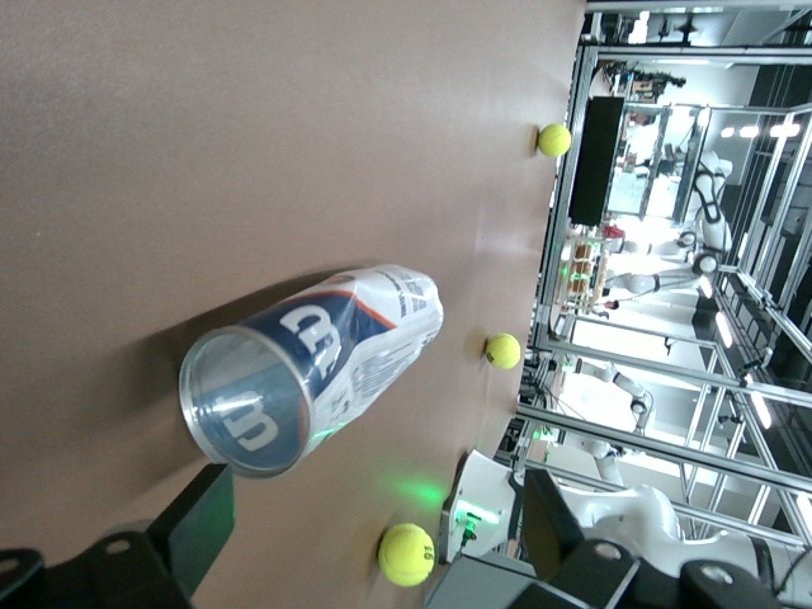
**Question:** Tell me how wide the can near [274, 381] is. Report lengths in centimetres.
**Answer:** ~8 centimetres

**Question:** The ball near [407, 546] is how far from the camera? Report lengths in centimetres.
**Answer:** ~56 centimetres

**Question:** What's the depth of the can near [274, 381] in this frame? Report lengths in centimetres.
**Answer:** ~24 centimetres

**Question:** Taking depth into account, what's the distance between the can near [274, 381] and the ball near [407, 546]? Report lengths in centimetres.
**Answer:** ~40 centimetres

